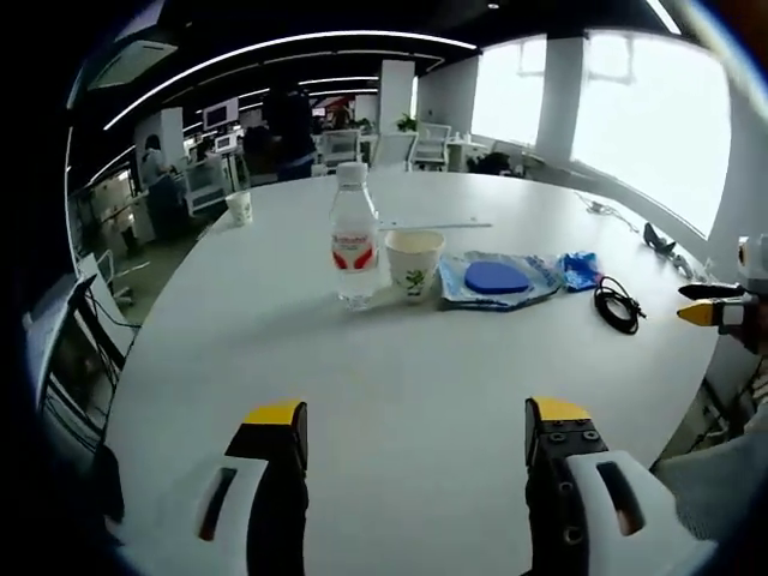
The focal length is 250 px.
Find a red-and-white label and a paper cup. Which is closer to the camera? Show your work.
Red-and-white label: pixel (353, 249), depth ≈ 26.2 cm
Paper cup: pixel (417, 263), depth ≈ 29.2 cm
Compare the depths: 26.2 < 29.2
Closer to the camera: red-and-white label
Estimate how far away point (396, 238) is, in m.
0.32
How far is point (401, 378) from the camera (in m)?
0.25
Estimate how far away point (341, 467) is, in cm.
17.1
